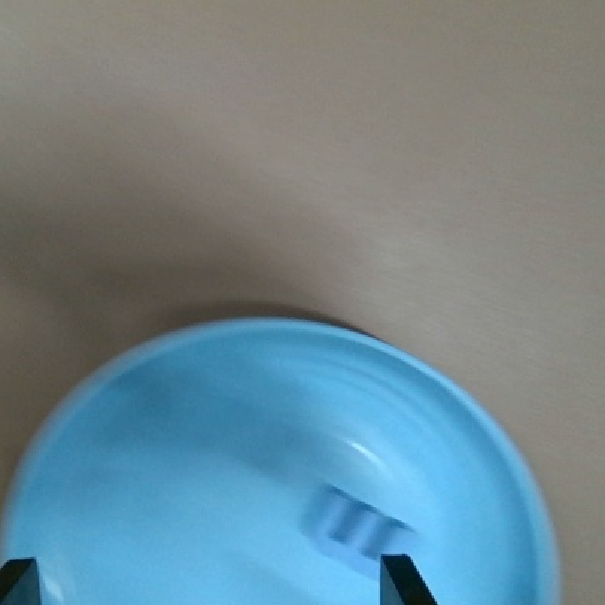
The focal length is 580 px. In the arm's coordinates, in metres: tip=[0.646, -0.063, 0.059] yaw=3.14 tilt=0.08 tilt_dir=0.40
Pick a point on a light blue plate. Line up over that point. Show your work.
Light blue plate: at (210, 499)
Spot straight below the gripper: (231, 485)
Offset right in the image ≈ -0.008 m
Offset up in the image ≈ -0.006 m
Image right, in the arm's axes = (cos(yaw), sin(yaw)) = (cos(3.14), sin(3.14)) = (-1.000, 0.002)
Image up, in the arm's axes = (-sin(yaw), cos(yaw)) = (-0.002, -1.000)
Move = offset right × image right + offset up × image up = -0.008 × (-1.000, 0.002) + (-0.006) × (-0.002, -1.000) = (0.008, 0.006) m
Goal = tip + move = (0.646, -0.063) + (0.008, 0.006) = (0.654, -0.057) m
Distance to move = √(0.008² + 0.006²) = 0.010 m
Lined up to begin with (within 0.02 m)? 0.010 < 0.02, so yes
